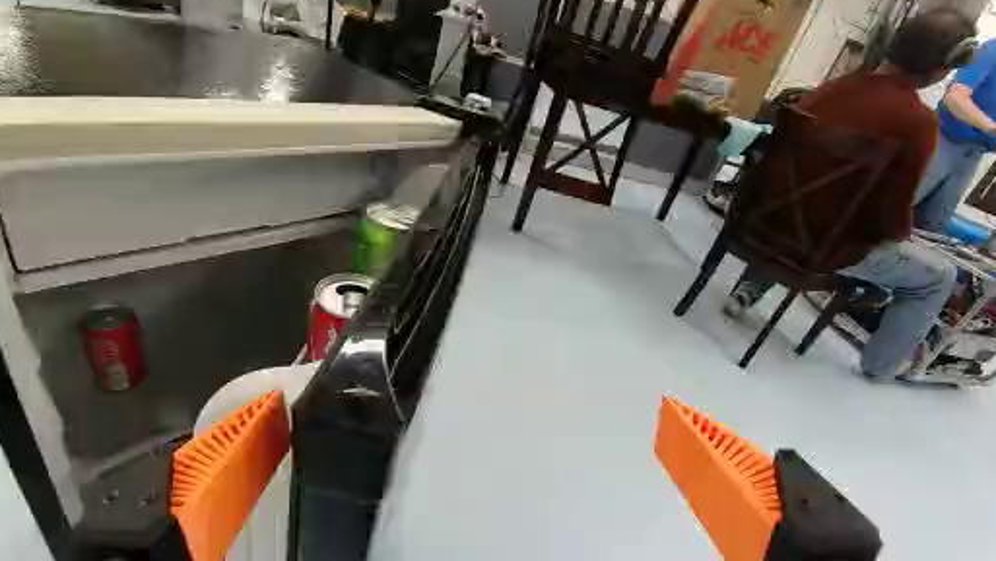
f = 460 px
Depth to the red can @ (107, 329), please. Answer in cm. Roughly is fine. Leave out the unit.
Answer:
53
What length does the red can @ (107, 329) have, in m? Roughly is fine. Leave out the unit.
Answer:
0.11
